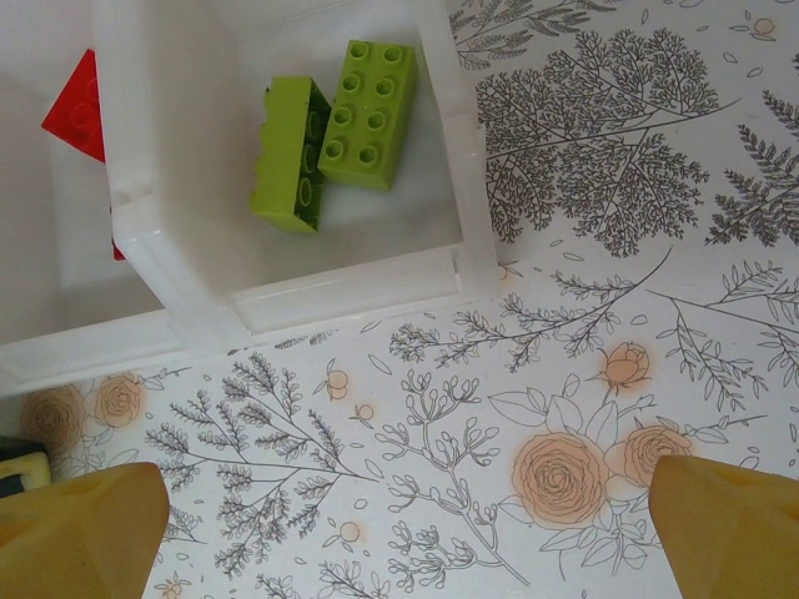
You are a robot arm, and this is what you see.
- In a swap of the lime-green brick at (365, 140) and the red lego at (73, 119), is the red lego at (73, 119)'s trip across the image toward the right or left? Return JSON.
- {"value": "right"}
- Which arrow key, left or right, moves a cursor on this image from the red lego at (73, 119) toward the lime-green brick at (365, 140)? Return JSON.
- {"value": "right"}
